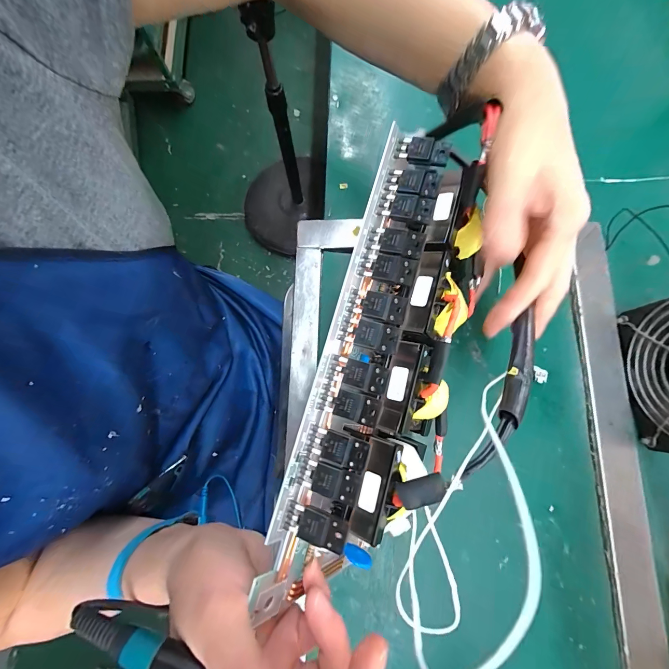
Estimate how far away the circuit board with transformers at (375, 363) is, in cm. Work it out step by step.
Opposite edges: (494, 102), (253, 624)
Physical size ≈ 34.2 cm
Apparent size = sqrt((494 - 253)^2 + (624 - 102)^2) = 575 px
Focal length ≈ 310 px
Depth = focal length * physical size / apparent size = 310 * 34.2 / 575 = 18.4 cm
